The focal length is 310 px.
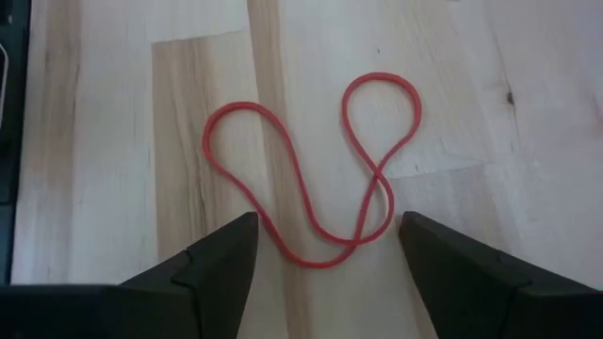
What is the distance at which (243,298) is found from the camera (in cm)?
8.9

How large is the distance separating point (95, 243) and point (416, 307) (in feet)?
0.38

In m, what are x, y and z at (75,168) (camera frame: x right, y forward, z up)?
(-0.086, 0.115, 0.001)

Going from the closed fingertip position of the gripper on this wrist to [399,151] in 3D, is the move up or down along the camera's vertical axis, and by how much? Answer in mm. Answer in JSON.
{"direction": "up", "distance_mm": 26}

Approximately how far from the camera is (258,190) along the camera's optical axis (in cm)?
11.2

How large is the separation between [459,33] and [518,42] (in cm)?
2.4

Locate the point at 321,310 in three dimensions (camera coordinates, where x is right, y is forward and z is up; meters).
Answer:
(0.006, 0.103, -0.047)

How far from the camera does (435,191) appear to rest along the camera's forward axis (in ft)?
0.36

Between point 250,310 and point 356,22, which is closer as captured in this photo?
point 250,310

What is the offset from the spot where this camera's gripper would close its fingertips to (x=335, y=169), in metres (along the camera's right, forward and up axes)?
(0.002, 0.004, 0.019)

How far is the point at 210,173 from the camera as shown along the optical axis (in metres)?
0.11

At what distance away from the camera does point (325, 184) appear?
4.41 inches

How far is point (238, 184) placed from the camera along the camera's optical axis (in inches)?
4.40

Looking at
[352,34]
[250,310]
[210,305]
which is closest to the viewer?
[210,305]

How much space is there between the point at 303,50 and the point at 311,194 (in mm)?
59

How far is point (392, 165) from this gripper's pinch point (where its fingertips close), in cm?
3.1

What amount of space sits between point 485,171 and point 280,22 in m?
0.10

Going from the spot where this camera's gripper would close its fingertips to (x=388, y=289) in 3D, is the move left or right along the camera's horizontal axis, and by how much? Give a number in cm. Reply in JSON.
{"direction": "right", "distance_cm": 1.9}

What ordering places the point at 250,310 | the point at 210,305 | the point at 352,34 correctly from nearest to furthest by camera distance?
the point at 210,305, the point at 250,310, the point at 352,34

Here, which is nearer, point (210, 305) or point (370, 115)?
point (210, 305)

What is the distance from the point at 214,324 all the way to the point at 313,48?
10.4 centimetres

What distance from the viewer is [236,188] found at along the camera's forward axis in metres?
0.11

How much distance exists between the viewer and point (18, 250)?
0.11 metres

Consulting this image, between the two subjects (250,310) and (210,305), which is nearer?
(210,305)

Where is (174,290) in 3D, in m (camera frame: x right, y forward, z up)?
(-0.023, 0.055, -0.022)

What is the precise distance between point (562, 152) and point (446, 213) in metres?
0.05

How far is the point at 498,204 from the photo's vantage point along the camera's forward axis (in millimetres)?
109
